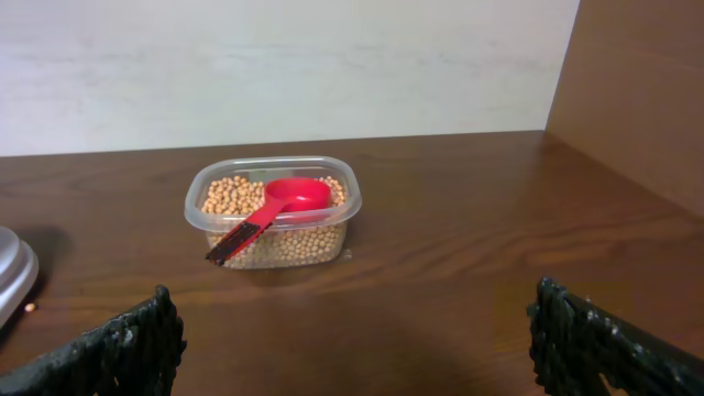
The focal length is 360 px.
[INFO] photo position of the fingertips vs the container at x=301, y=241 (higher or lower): lower
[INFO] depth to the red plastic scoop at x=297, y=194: 0.36 metres
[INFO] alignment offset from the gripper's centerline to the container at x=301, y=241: 0.04 metres to the left and 0.10 metres down
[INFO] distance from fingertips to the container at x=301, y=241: 0.23 metres
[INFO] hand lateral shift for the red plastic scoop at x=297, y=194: 0.05 metres to the left
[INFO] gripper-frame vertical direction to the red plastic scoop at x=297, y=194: down
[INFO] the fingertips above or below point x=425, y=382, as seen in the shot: above
